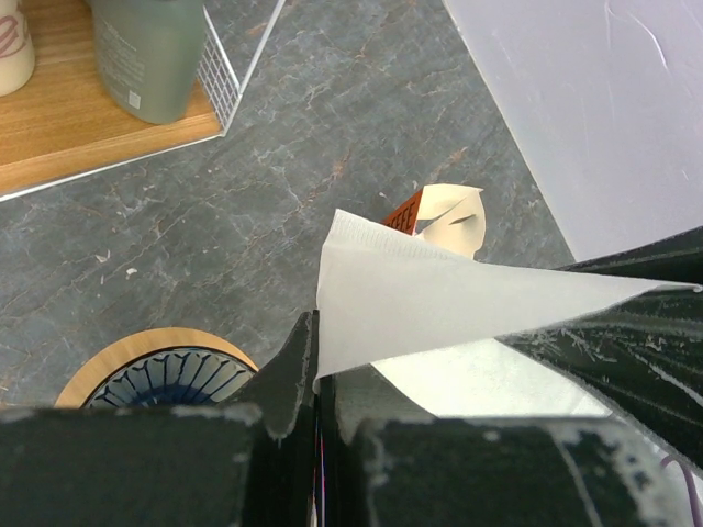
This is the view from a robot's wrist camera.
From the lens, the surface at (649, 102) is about 55 cm away.
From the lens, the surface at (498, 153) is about 62 cm away.
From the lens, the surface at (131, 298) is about 38 cm away.
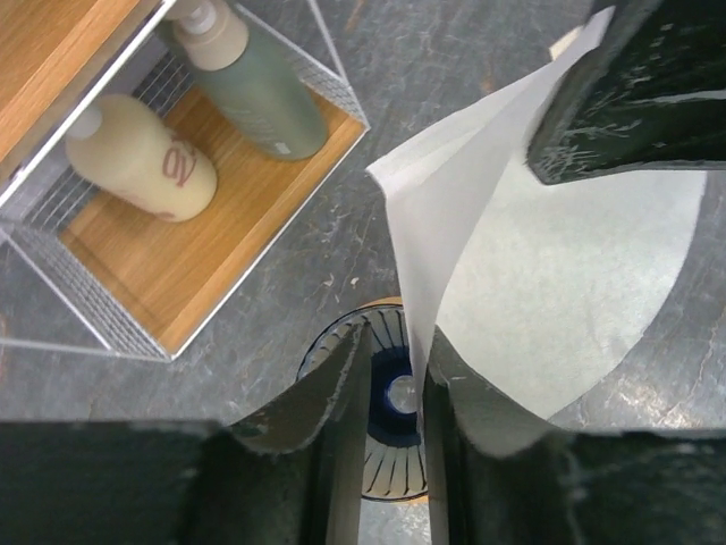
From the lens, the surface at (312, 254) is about 48 cm away.
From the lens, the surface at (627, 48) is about 10 cm away.
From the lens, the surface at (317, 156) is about 49 cm away.
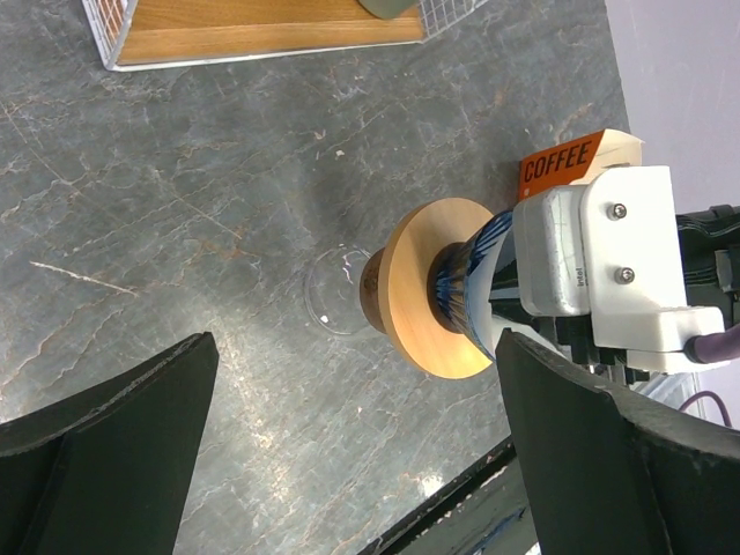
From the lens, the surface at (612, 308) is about 15 cm away.
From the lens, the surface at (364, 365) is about 46 cm away.
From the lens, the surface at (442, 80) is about 52 cm away.
